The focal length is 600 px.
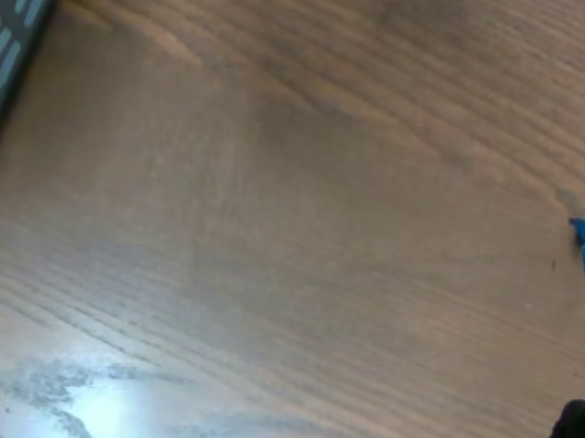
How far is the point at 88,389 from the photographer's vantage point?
0.350 metres

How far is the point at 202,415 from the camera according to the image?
1.180ft

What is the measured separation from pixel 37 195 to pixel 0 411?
0.130 metres

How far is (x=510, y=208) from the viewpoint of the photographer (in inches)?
15.42

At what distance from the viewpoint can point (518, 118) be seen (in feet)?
1.291

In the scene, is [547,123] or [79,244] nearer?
[79,244]

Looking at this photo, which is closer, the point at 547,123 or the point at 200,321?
the point at 200,321

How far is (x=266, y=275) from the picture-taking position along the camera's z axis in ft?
1.205

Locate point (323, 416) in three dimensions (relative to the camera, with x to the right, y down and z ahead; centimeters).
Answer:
(1.9, 12.3, 37.0)

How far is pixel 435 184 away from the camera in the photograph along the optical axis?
0.384 m

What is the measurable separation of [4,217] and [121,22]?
5.38 inches

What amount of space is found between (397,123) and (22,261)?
24.5 cm

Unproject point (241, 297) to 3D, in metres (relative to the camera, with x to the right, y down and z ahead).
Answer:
(-0.032, 0.048, 0.365)

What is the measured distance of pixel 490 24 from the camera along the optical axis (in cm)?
39.2

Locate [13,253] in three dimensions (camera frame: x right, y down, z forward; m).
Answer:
(-0.166, 0.021, 0.345)

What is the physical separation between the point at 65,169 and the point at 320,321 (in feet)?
0.593

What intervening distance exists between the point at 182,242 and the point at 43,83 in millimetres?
127

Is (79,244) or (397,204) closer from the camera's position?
(79,244)

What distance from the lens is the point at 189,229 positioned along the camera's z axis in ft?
1.184

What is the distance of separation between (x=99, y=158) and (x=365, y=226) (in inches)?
6.63

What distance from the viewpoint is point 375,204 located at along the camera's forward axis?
1.241ft
